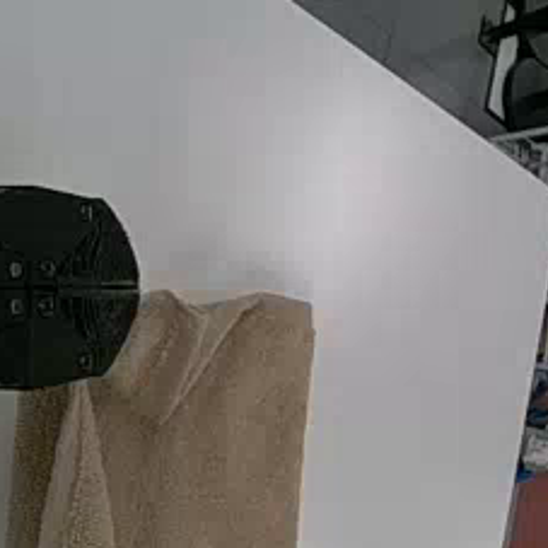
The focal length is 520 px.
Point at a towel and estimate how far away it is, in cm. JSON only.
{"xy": [158, 469], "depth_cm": 30.1}
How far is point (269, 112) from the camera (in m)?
0.342
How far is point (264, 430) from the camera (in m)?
0.340
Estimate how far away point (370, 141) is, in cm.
39.8
